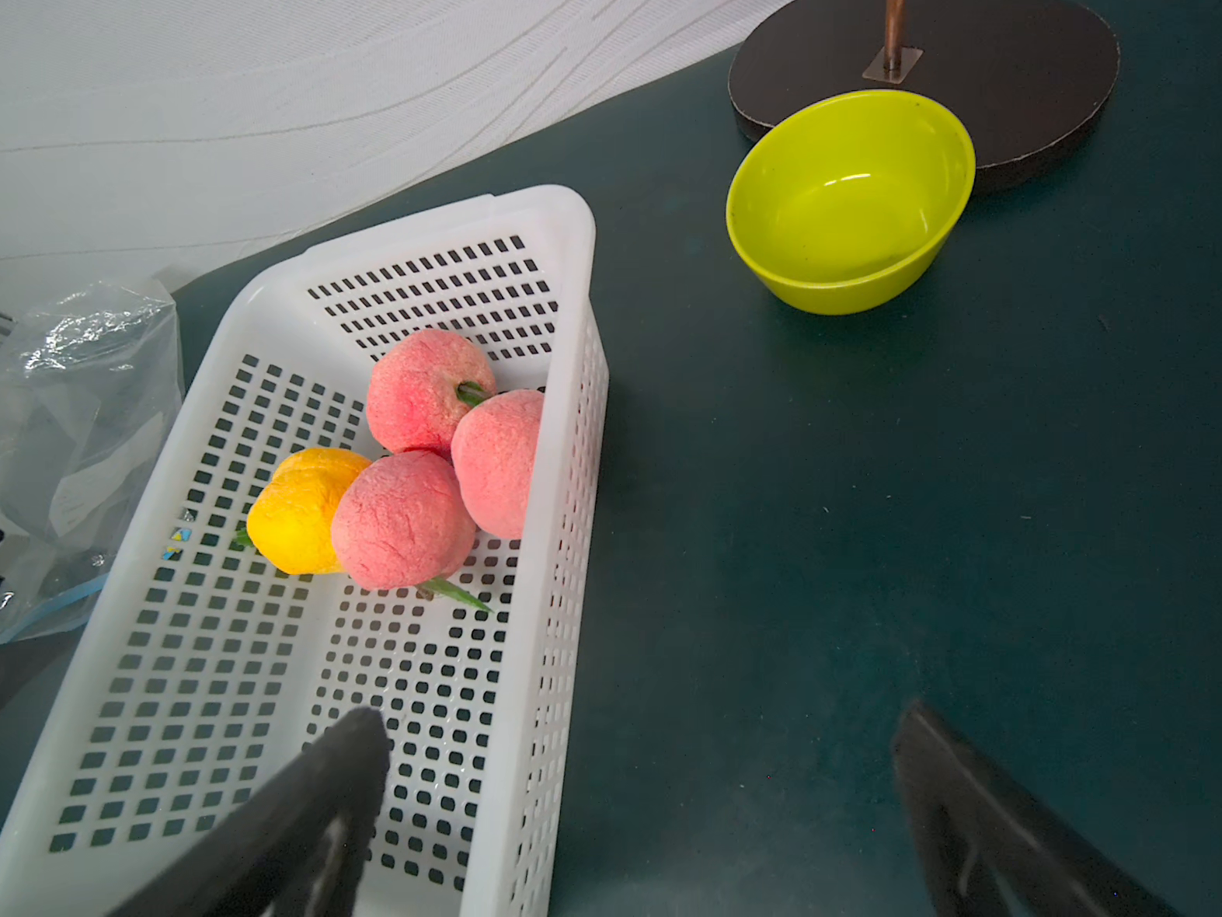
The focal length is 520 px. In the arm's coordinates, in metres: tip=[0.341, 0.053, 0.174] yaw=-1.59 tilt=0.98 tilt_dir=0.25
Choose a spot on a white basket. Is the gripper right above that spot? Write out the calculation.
White basket: pixel (223, 659)
Spot straight below the gripper: (767, 733)
Error right in the picture ≈ -0.306 m
Error up in the picture ≈ 0.033 m
Picture right, in the arm's axes = (cos(yaw), sin(yaw)) = (cos(-1.59), sin(-1.59)) = (-0.019, -1.000)
Picture up, in the arm's axes = (-sin(yaw), cos(yaw)) = (1.000, -0.019)
Move = error right × picture right + error up × picture up = -0.306 × (-0.019, -1.000) + 0.033 × (1.000, -0.019) = (0.039, 0.305) m
Goal = tip + move = (0.341, 0.053) + (0.039, 0.305) = (0.380, 0.358) m
Length of the move = √(0.039² + 0.305²) = 0.307 m
Lined up (within 0.02 m)? 0.307 ≥ 0.02, so no
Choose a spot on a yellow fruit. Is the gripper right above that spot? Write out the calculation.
Yellow fruit: pixel (290, 517)
Spot straight below the gripper: (767, 733)
Error right in the picture ≈ -0.239 m
Error up in the picture ≈ 0.097 m
Picture right, in the arm's axes = (cos(yaw), sin(yaw)) = (cos(-1.59), sin(-1.59)) = (-0.019, -1.000)
Picture up, in the arm's axes = (-sin(yaw), cos(yaw)) = (1.000, -0.019)
Move = error right × picture right + error up × picture up = -0.239 × (-0.019, -1.000) + 0.097 × (1.000, -0.019) = (0.102, 0.237) m
Goal = tip + move = (0.341, 0.053) + (0.102, 0.237) = (0.443, 0.290) m
Length of the move = √(0.102² + 0.237²) = 0.258 m
Lined up (within 0.02 m)? 0.258 ≥ 0.02, so no
